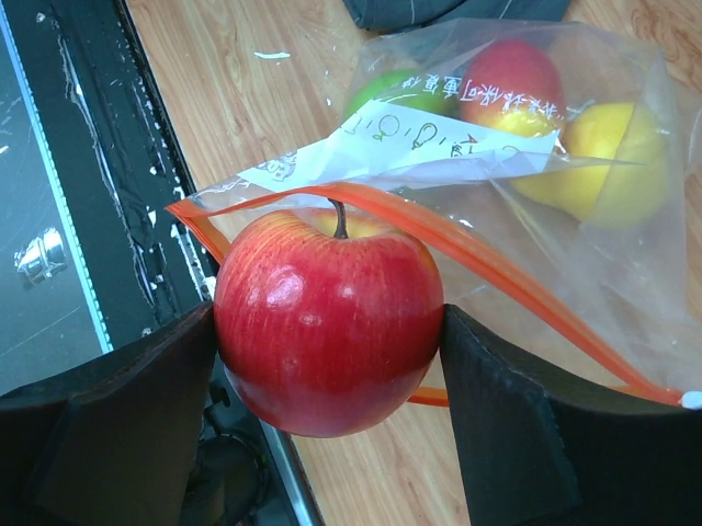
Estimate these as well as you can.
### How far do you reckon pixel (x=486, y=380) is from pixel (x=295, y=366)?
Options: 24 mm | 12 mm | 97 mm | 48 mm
48 mm

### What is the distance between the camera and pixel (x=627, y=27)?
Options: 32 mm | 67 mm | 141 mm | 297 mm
297 mm

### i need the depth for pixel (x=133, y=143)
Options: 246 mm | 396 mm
396 mm

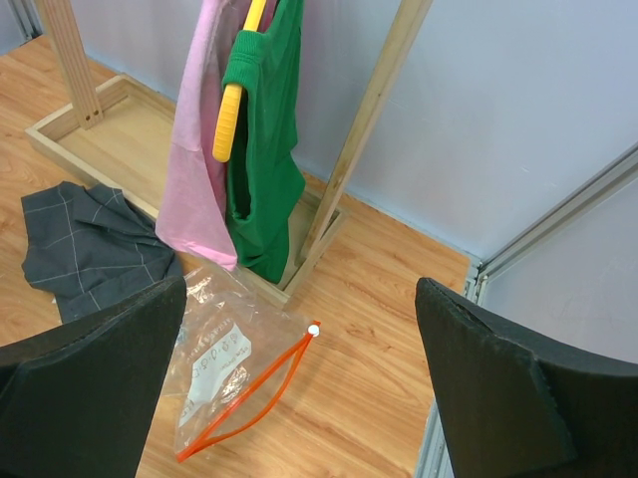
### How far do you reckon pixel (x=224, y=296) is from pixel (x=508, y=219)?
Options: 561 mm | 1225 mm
561 mm

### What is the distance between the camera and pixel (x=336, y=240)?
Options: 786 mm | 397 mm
786 mm

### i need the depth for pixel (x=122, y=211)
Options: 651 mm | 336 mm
651 mm

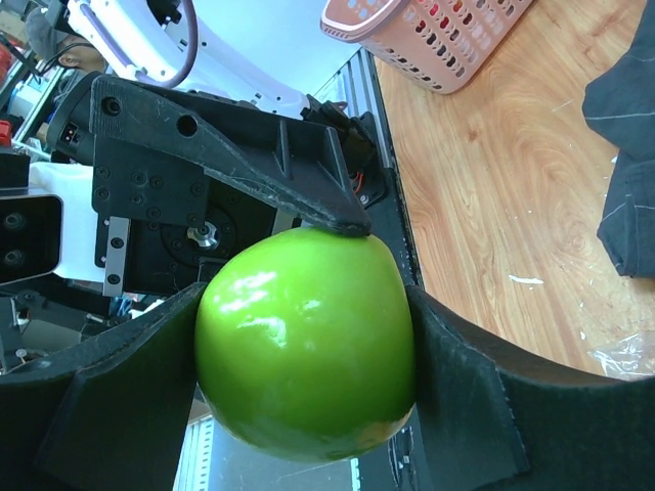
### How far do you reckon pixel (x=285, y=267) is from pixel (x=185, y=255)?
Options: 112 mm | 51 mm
112 mm

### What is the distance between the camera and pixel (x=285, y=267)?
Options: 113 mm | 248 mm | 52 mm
113 mm

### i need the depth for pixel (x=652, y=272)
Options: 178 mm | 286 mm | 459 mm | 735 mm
286 mm

